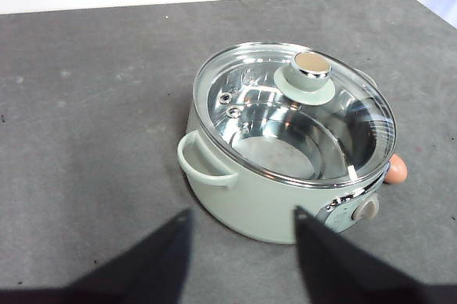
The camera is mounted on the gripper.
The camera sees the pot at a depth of 0.518 m.
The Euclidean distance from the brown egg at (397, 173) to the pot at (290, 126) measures 0.166 m.
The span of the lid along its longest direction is 0.234 m.
